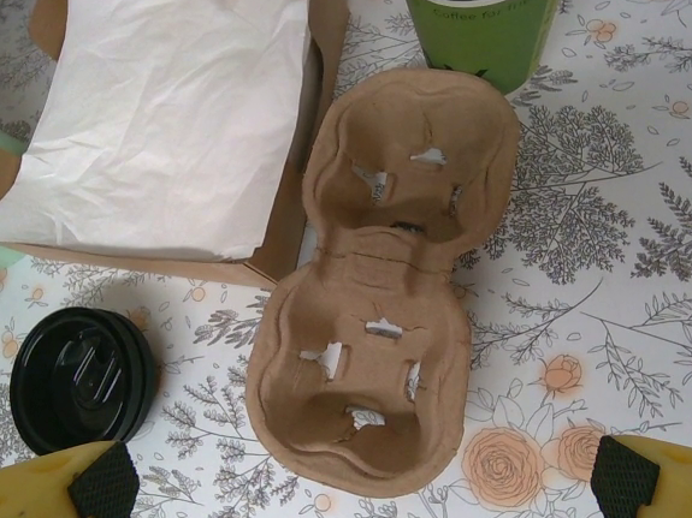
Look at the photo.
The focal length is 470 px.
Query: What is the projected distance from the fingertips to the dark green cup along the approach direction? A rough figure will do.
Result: The gripper's remaining advance to be level with the dark green cup is 0.17m.
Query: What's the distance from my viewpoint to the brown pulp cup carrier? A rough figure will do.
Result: The camera sees the brown pulp cup carrier at a depth of 0.23m.
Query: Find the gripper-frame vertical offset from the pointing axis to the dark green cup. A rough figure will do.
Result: The vertical component of the dark green cup's offset from the gripper axis, in the wrist image, is 0.08m up.
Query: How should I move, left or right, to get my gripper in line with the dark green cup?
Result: Aligning the TCP with the dark green cup requires a shift to the right.
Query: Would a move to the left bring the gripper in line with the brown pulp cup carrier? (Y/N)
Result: N
